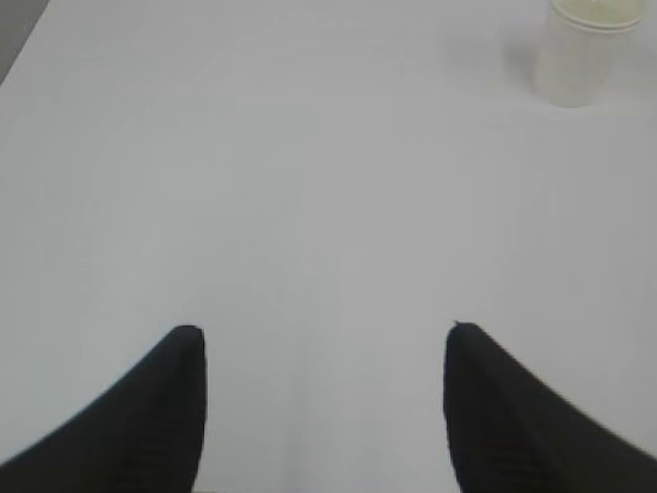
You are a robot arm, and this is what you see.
Operator: Give me the range from the camera to pixel (384, 351). I need it in centimeters. Answer in JSON.
Robot: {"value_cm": 37.6}
Operator: Does the camera see pixel (368, 450) at a greater distance than pixel (414, 214)? Answer in JSON.
Robot: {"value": false}
Operator: How far is pixel (606, 61) from me, looking through this camera? I need it in centimeters. Answer in JSON.
Robot: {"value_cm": 46.8}
Operator: Tell me the distance from the camera to pixel (91, 389). I need it in centimeters. Answer in JSON.
Robot: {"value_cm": 36.3}
Operator: Now find how far pixel (428, 311) is from pixel (384, 351). I need it in centimeters. Answer in JSON.
Robot: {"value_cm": 4.1}
Operator: Is it more than 24 centimetres from the camera to pixel (534, 363)? Answer in JSON.
Robot: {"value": true}
